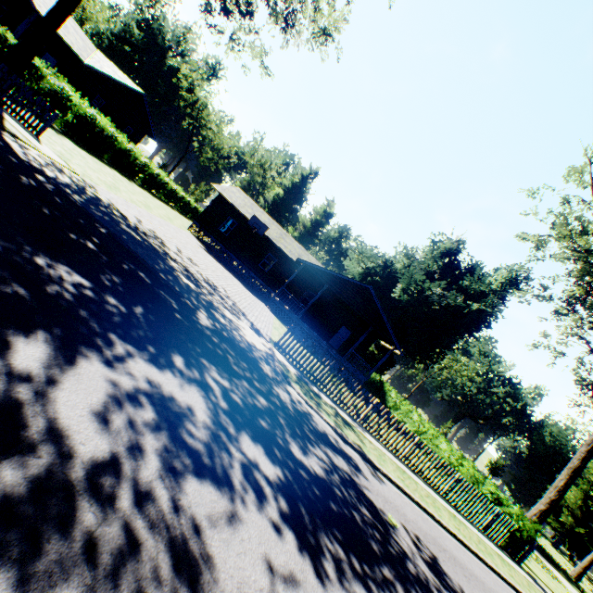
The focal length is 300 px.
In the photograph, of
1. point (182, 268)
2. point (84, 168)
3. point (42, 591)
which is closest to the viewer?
point (42, 591)

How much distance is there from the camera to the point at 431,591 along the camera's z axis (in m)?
5.21

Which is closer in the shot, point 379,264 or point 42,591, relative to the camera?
point 42,591

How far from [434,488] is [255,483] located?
40.2 feet

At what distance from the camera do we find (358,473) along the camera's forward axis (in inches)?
293

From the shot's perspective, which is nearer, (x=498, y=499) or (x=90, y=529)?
(x=90, y=529)

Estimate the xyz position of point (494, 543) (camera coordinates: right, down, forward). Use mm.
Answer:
(8538, 10657, 12797)

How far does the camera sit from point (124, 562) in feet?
7.00

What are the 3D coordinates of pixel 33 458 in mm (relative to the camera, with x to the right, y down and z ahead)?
(-1993, 1227, 2250)

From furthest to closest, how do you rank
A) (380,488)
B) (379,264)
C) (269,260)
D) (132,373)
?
(379,264)
(269,260)
(380,488)
(132,373)

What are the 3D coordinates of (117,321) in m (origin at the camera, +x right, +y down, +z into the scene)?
(-2.88, 0.39, 4.77)

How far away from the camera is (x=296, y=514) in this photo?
13.4 feet

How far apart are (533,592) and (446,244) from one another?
118 ft

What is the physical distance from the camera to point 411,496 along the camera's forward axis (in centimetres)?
909

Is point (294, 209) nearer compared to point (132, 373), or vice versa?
point (132, 373)

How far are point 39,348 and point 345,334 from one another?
88.6 ft

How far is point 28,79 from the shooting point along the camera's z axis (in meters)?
15.2

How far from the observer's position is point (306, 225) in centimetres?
6519

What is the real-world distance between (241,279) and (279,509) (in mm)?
23700

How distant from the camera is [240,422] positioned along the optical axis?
5066mm

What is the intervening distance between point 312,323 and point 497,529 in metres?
18.8

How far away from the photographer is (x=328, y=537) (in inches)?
166

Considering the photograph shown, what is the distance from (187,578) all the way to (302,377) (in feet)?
29.7
